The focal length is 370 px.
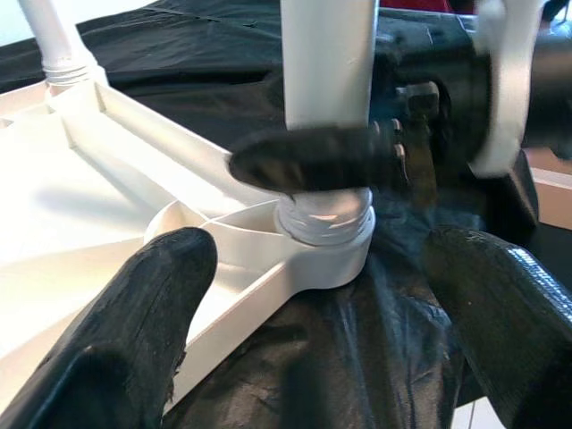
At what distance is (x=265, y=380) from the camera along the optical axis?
0.545ft

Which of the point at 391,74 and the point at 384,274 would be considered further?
the point at 384,274

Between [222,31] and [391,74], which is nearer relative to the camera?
[391,74]

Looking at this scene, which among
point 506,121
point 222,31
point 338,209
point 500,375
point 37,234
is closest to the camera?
point 500,375

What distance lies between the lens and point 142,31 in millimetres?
567

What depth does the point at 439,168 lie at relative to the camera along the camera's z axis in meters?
0.144

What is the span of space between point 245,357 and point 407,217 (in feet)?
0.443

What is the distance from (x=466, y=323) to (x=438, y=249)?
19 mm

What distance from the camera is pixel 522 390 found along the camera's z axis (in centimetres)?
6.5

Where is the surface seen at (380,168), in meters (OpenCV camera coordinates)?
(0.035, -0.017, 0.138)

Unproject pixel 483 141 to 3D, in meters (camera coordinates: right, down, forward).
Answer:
(0.071, -0.026, 0.132)

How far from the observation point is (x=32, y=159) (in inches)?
11.21

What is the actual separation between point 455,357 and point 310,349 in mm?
68

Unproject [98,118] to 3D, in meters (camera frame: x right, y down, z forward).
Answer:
(-0.165, -0.083, 0.314)

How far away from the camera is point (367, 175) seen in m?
0.140

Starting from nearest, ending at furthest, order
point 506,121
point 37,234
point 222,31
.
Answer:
point 506,121
point 37,234
point 222,31

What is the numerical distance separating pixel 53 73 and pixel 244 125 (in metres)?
0.179

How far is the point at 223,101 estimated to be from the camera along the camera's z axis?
355mm

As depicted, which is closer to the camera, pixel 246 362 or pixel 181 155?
pixel 246 362

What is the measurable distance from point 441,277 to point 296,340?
10.5 cm

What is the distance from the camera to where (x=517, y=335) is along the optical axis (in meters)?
0.066

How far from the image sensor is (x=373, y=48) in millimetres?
130

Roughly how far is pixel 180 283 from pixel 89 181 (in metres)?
0.220
